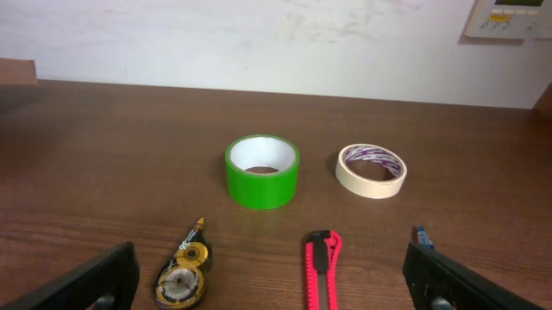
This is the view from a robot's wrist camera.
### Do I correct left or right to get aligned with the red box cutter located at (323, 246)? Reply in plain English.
With respect to the fingers, the red box cutter located at (323, 246) is located on the right.

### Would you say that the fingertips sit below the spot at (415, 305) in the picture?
No.

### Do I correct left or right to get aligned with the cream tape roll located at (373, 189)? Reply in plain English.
With respect to the fingers, the cream tape roll located at (373, 189) is located on the right.

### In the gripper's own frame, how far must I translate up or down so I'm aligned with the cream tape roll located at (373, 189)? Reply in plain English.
In the tool frame, the vertical correction needed to align with the cream tape roll located at (373, 189) is 11.3 cm down.

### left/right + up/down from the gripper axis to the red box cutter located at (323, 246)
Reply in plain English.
Aligning the claw with the red box cutter located at (323, 246) in the gripper frame takes 4.9 cm right and 12.9 cm down.

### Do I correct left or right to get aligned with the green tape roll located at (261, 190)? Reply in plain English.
With respect to the fingers, the green tape roll located at (261, 190) is located on the left.

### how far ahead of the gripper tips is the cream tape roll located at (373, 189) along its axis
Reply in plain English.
The cream tape roll located at (373, 189) lies ahead of the gripper tips, along the gripper axis, by 22.8 cm.

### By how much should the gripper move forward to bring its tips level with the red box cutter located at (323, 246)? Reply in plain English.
The axial distance from the jaws to the red box cutter located at (323, 246) is 14.5 cm.

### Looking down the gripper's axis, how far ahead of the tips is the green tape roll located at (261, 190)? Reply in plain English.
The approach-axis offset between the TCP and the green tape roll located at (261, 190) is 19.7 cm.

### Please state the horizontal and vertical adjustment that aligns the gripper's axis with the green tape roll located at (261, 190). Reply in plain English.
Aligning the claw with the green tape roll located at (261, 190) in the gripper's own frame takes 1.4 cm left and 9.6 cm down.

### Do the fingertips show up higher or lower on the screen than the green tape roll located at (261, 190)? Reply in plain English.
In the picture, the fingertips appear lower than the green tape roll located at (261, 190).

